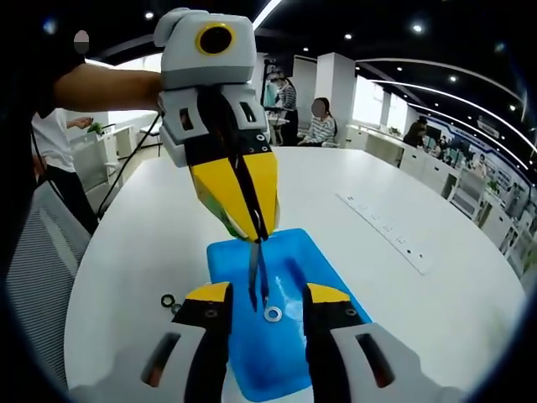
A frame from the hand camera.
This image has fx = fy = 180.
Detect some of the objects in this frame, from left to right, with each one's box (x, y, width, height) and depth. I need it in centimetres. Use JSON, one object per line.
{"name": "blue plastic tray", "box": [207, 229, 165, 173], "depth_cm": 22.6}
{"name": "silver metal washer", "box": [264, 306, 18, 16], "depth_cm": 17.2}
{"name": "white power strip", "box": [336, 194, 96, 81], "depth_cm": 24.8}
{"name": "white cabinet", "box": [345, 126, 23, 24], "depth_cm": 279.8}
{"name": "white cabinet", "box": [399, 147, 26, 34], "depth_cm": 177.1}

